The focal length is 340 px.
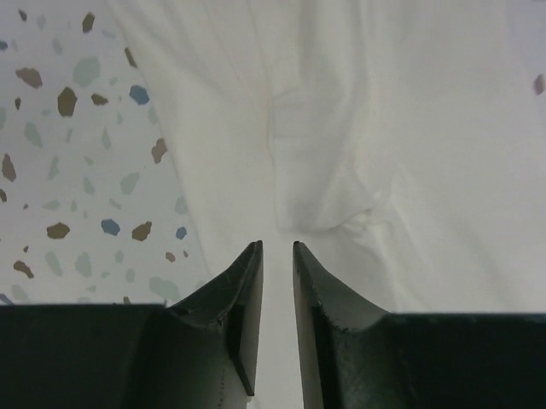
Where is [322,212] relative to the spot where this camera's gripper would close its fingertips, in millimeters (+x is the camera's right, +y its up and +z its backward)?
(30, 16, -76)

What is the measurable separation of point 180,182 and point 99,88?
9.0cm

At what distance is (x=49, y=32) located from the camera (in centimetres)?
23.9

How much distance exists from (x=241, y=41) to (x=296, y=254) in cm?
15.9

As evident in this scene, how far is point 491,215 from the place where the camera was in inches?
8.36

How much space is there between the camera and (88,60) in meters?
0.24

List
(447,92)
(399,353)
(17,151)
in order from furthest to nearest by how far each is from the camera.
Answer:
(17,151), (447,92), (399,353)

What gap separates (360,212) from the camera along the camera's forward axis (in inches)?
8.82

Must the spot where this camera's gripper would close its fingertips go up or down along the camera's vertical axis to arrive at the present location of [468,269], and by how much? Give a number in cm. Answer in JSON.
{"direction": "down", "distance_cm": 2.1}

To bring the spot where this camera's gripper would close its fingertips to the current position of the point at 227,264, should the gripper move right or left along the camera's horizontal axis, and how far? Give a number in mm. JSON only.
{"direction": "left", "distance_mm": 37}

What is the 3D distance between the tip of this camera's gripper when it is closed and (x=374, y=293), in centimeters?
11.2

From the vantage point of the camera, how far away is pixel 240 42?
0.22 m

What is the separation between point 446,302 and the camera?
8.81 inches

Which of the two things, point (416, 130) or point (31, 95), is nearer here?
point (416, 130)

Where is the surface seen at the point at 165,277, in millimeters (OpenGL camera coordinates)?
(-86, -51, -252)

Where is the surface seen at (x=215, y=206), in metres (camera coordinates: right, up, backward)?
(-0.046, 0.002, -0.238)

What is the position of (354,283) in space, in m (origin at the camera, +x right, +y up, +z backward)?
(0.051, -0.051, -0.231)

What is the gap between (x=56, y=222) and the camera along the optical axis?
25.9 cm

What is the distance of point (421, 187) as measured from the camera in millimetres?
216

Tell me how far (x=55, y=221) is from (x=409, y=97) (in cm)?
27.3

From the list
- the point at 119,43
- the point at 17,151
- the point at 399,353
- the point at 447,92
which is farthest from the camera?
the point at 17,151

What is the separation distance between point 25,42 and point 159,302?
215 millimetres

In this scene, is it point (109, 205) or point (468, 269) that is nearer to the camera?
point (468, 269)

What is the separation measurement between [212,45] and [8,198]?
0.20 m

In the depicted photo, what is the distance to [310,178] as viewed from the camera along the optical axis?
0.739 feet

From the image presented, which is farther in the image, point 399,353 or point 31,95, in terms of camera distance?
point 31,95

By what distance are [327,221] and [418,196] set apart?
0.06 meters
